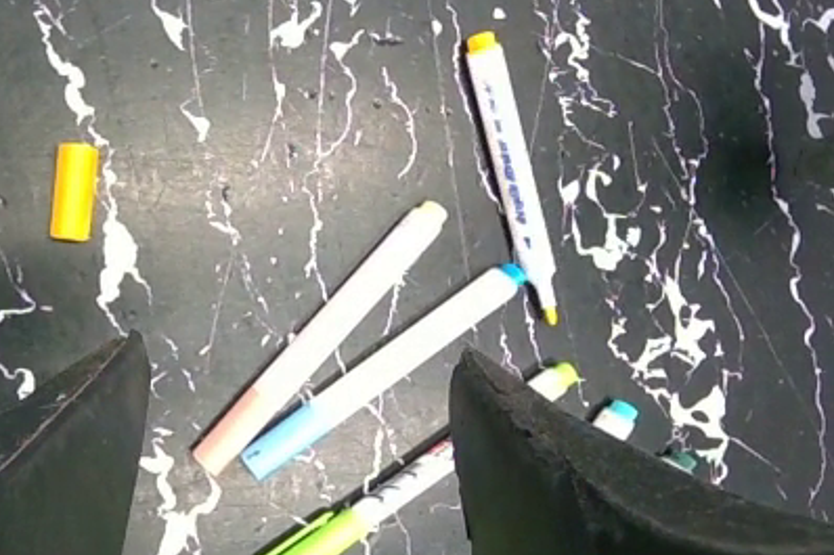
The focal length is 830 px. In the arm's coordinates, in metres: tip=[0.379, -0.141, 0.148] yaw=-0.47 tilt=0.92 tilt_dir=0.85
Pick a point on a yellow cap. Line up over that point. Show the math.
Yellow cap: pixel (78, 158)
Spot straight below the gripper: (177, 314)
Gap right in the image: about -0.033 m
Gap up in the image: about 0.050 m
Image right, in the arm's axes = (cos(yaw), sin(yaw)) = (cos(-0.47), sin(-0.47)) = (0.892, -0.453)
Image up, in the arm's axes = (-sin(yaw), cos(yaw)) = (0.453, 0.892)
Move = gap right * image right + gap up * image up = -0.033 * (0.892, -0.453) + 0.050 * (0.453, 0.892) = (-0.007, 0.060) m
Goal = tip + move = (0.379, -0.141) + (-0.007, 0.060) = (0.372, -0.081) m
Length of the move = sqrt((-0.007)^2 + 0.060^2) = 0.060 m
Lined up before moving (within 0.02 m)? 0.060 >= 0.02, so no
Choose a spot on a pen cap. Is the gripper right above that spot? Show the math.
Pen cap: pixel (334, 533)
Spot straight below the gripper: (177, 314)
Gap right in the image: about 0.053 m
Gap up in the image: about -0.076 m
Image right, in the arm's axes = (cos(yaw), sin(yaw)) = (cos(-0.47), sin(-0.47)) = (0.892, -0.453)
Image up, in the arm's axes = (-sin(yaw), cos(yaw)) = (0.453, 0.892)
Move = gap right * image right + gap up * image up = 0.053 * (0.892, -0.453) + (-0.076) * (0.453, 0.892) = (0.013, -0.092) m
Goal = tip + move = (0.379, -0.141) + (0.013, -0.092) = (0.392, -0.233) m
Length of the move = sqrt(0.013^2 + (-0.092)^2) = 0.093 m
Lined up (within 0.02 m)? 0.093 >= 0.02, so no
